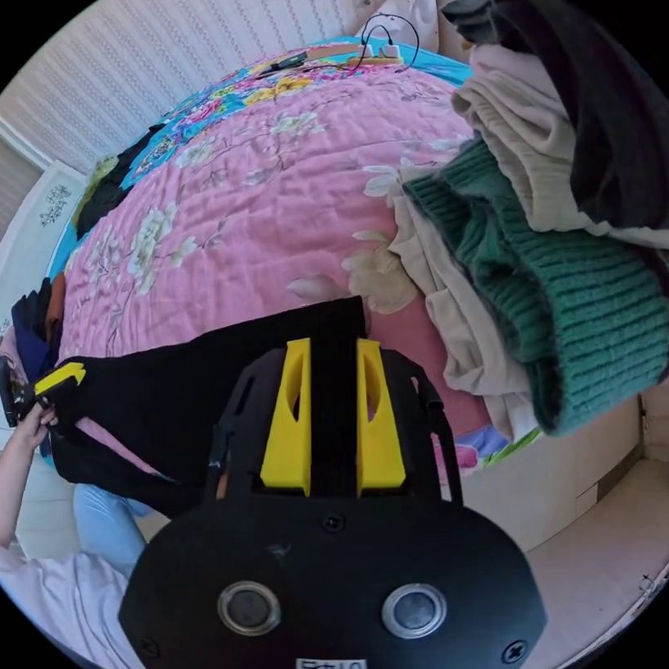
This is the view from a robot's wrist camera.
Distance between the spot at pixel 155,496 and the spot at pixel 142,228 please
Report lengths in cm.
Around 48.9 cm, point to point.
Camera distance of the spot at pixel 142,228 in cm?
I'd estimate 35.3 cm.
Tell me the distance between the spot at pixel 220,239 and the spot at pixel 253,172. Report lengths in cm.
They're about 13.3 cm apart.
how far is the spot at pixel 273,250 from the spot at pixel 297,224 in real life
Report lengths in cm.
It comes to 4.0 cm.
